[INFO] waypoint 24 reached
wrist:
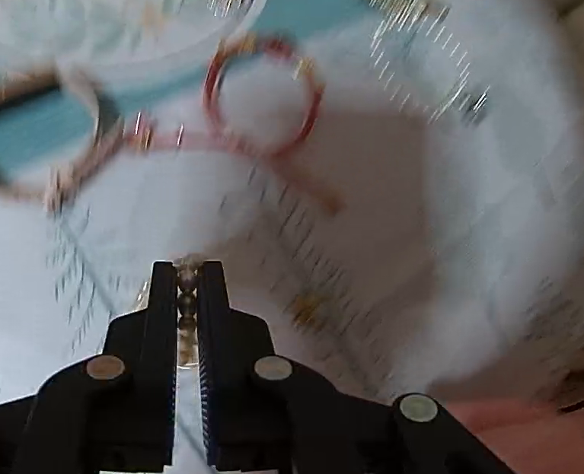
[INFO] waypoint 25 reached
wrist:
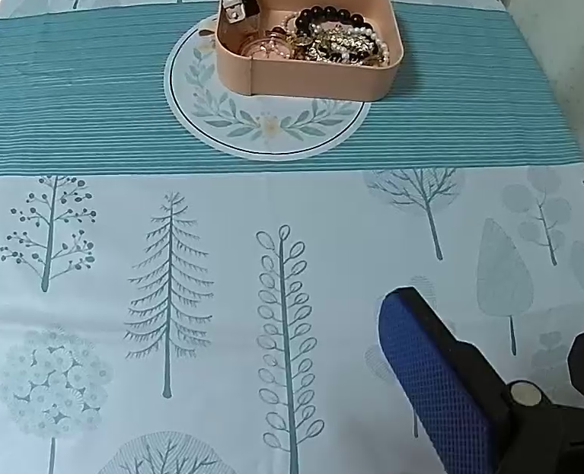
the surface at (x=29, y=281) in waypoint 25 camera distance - 32.8 cm
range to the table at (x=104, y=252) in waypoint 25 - 34.5 cm
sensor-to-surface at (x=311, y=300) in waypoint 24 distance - 22.8 cm
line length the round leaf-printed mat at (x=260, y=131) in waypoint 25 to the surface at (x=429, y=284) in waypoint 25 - 19.6 cm
